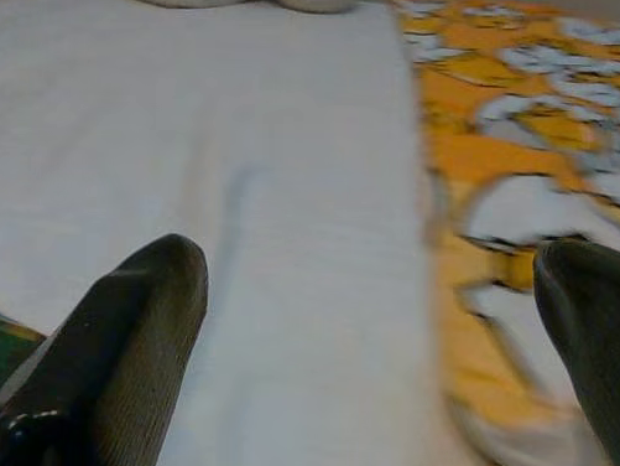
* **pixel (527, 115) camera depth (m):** 0.562
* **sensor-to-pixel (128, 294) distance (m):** 0.074
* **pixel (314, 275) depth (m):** 0.352
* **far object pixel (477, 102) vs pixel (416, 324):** pixel (477, 102)
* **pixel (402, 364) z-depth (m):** 0.291
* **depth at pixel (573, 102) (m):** 0.609
